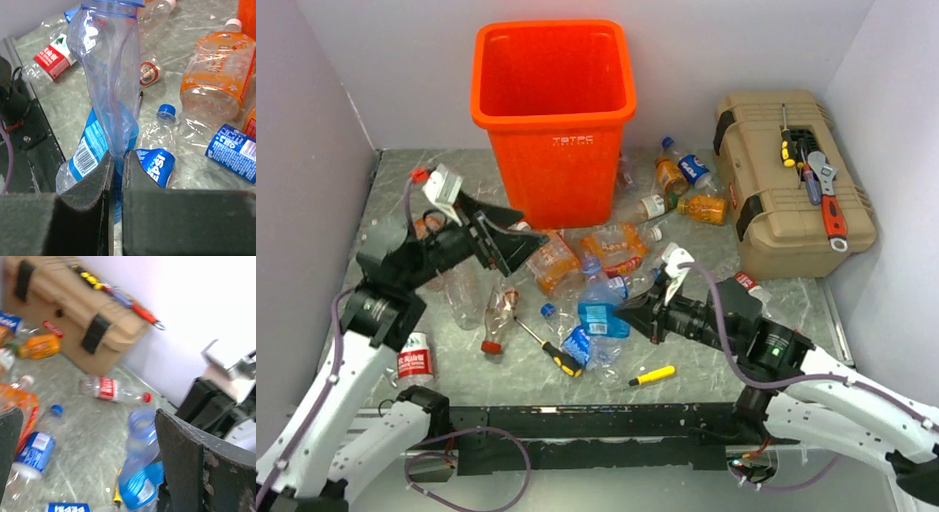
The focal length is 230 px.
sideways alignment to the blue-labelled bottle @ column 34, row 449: 11.6 centimetres left
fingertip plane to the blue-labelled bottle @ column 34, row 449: 10.4 centimetres
